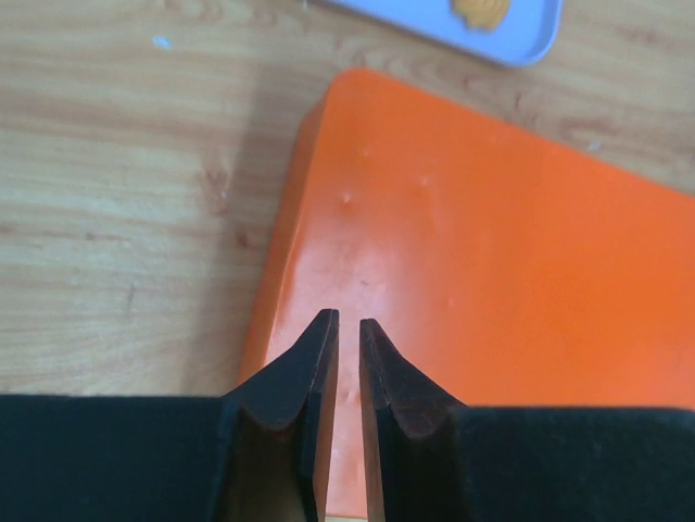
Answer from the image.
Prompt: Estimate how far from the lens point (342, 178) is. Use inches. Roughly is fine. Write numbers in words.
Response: Eight inches.

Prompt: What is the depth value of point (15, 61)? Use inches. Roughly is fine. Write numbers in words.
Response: Nine inches.

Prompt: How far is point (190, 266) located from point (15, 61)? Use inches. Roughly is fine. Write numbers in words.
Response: Five inches.

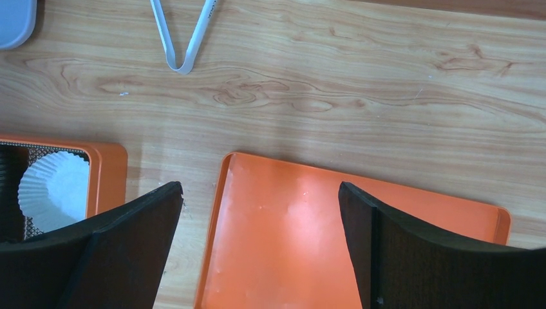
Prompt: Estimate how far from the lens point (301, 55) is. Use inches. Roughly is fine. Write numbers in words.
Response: Twelve inches.

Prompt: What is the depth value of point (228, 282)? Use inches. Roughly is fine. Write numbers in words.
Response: Twelve inches.

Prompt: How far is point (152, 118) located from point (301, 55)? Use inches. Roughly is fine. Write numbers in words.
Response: Seven inches.

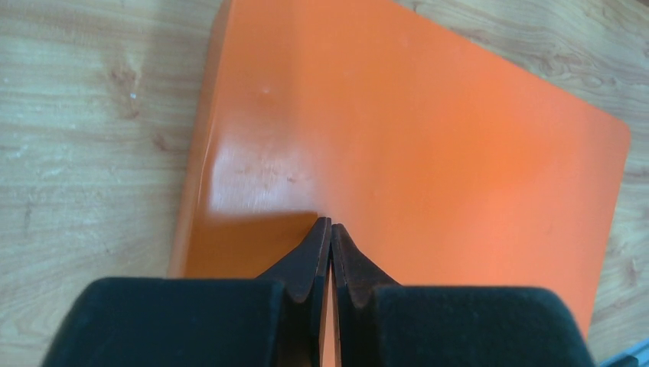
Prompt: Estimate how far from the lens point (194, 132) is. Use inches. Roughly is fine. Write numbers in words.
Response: Seven inches.

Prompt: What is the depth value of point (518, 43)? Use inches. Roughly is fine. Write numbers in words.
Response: Twelve inches.

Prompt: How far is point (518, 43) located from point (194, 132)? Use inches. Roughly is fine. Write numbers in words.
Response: Twelve inches.

